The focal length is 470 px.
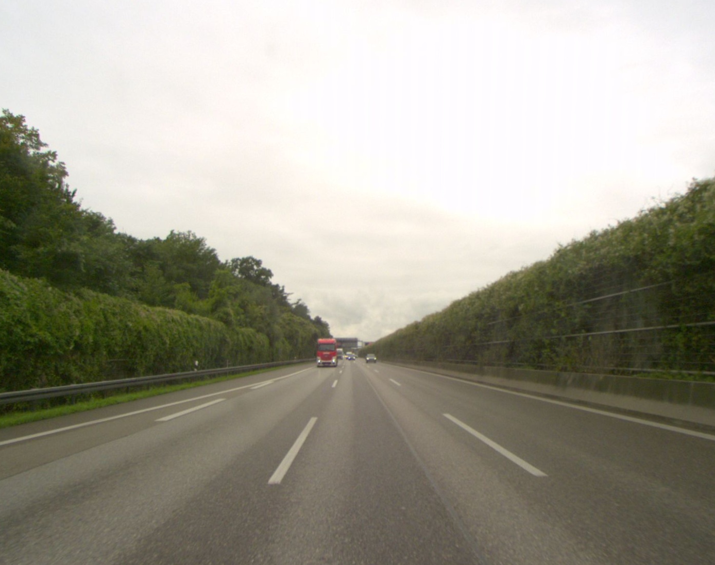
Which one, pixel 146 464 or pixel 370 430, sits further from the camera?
pixel 370 430

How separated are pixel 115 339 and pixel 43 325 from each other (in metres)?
4.77

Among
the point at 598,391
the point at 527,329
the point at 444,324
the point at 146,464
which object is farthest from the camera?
the point at 444,324

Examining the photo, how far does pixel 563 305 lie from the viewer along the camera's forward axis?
15.6 m

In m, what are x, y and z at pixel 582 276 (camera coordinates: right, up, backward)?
(6.66, 0.10, -14.10)

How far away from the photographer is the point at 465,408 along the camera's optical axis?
1342cm

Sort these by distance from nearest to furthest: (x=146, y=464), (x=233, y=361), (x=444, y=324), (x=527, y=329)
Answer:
1. (x=146, y=464)
2. (x=527, y=329)
3. (x=444, y=324)
4. (x=233, y=361)

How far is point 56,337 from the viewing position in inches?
633

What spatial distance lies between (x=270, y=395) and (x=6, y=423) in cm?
912

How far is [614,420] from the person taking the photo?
33.9 ft

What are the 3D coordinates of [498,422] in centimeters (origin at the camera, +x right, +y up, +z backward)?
(333, -329, -1065)

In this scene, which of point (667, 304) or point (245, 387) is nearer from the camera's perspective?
point (667, 304)

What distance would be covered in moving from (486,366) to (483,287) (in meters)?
4.31

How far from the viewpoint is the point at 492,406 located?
1374cm

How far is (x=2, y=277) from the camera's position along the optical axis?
49.1ft

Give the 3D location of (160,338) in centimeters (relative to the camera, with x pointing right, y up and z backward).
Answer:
(-1079, -316, -2546)

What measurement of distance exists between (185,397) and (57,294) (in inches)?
239

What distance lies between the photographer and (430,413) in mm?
12400

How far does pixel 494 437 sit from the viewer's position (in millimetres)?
8714

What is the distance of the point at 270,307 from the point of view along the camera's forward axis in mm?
61774

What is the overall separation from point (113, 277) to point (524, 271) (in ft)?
67.9

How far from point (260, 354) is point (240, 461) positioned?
48383 mm

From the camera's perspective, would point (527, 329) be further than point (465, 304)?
No
